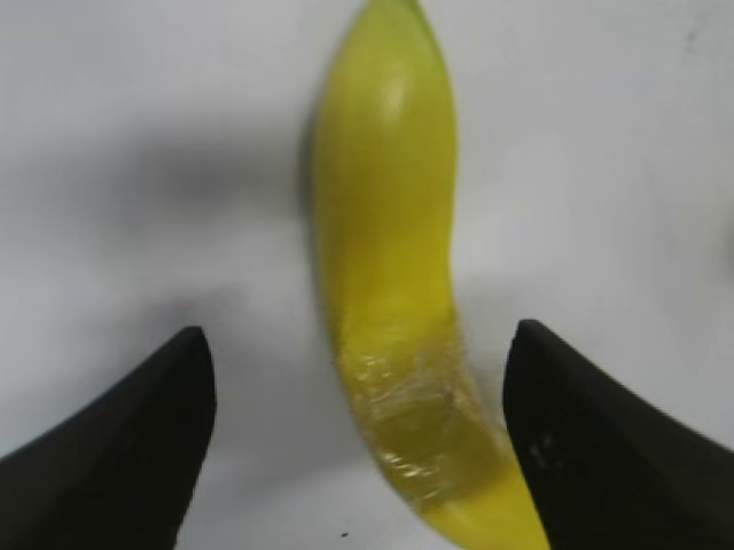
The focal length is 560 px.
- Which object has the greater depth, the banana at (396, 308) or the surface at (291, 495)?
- The surface at (291, 495)
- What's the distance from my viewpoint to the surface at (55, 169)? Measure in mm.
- 139 mm
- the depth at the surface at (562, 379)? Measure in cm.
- 9.4 cm
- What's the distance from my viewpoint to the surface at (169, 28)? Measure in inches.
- 5.2 in
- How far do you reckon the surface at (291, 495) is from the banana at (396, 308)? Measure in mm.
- 80 mm
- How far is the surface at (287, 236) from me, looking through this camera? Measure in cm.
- 15.0 cm
